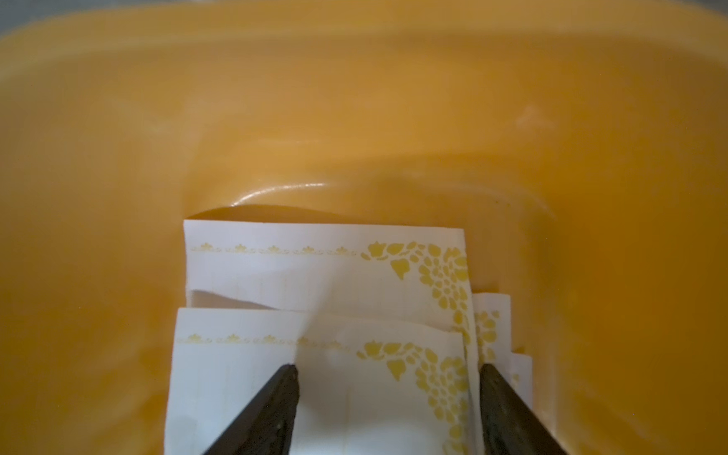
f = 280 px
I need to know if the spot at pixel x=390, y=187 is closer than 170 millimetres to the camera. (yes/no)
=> yes
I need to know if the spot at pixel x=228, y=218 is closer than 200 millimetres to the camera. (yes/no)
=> yes
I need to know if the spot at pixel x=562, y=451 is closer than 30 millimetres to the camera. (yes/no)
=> no
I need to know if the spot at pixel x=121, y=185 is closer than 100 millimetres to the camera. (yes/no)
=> yes
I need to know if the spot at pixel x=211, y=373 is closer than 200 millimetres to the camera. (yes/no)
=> yes
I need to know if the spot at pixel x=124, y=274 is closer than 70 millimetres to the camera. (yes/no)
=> no
